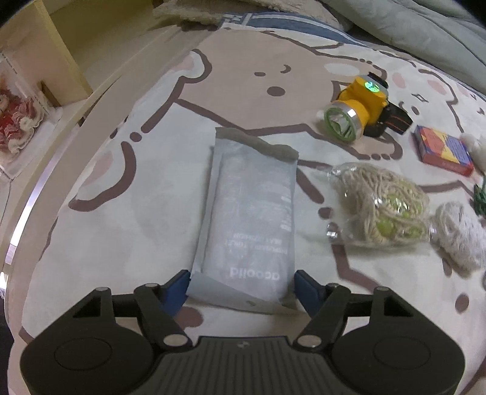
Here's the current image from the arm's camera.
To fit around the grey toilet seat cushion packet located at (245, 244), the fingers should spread 70 millimeters.
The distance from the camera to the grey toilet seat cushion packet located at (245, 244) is 156 millimeters.
